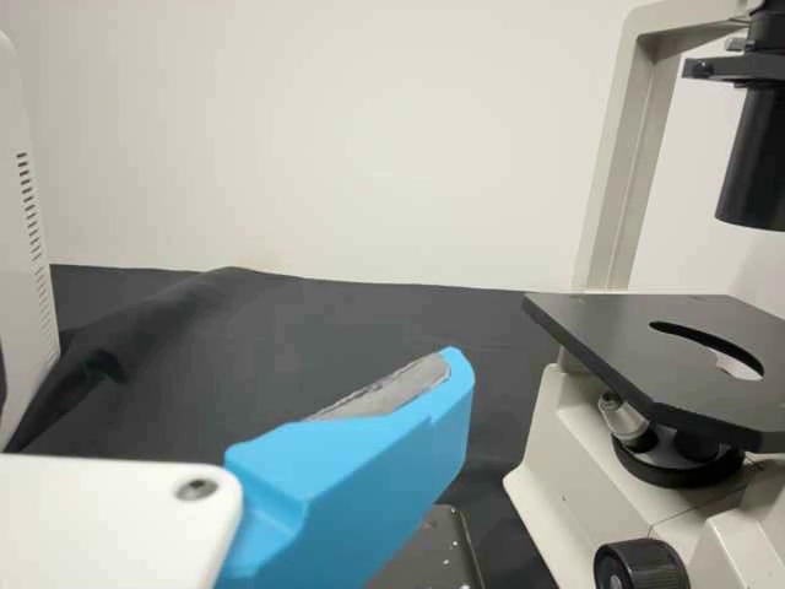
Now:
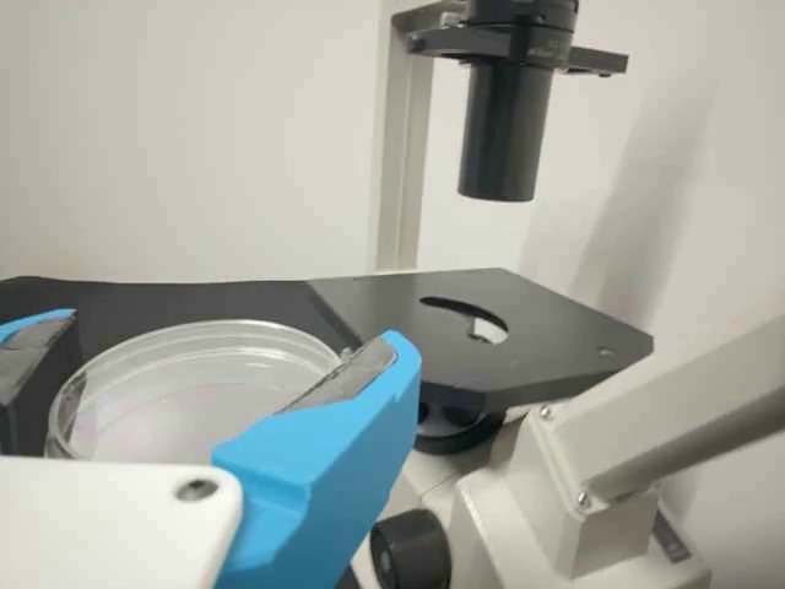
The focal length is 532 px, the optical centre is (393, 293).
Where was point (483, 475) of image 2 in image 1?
[734, 516]
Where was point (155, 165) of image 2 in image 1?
[345, 175]
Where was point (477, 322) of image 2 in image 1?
[719, 354]
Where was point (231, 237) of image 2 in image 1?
[404, 243]
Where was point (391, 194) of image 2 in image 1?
[611, 214]
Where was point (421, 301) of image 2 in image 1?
[651, 325]
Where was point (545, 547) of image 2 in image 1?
out of view
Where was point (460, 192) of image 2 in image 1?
[719, 216]
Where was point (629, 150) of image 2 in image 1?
out of view
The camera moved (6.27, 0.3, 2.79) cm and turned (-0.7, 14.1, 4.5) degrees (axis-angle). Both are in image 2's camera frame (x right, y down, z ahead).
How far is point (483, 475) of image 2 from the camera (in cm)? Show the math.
Match in image 1: (734, 516)
Lens distortion: small
Without the rotation = (734, 516) rotated by (0.7, -14.1, -4.5) degrees = (584, 464)
Parallax in x = 584 − 483 = 101 px
Pixels from centre = 584 − 393 = 191 px
Depth = (focal length × move right − pixels from centre × move ahead) / parallax = (532 × 6.27 − 191 × 2.79) / 101 = (3335.64 − 532.89) / 101 = 2802.75 / 101 = 27.8 cm
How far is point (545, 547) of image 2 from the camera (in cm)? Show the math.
Match in image 1: out of view, so can't triangulate
Depth ≈ 25.6 cm
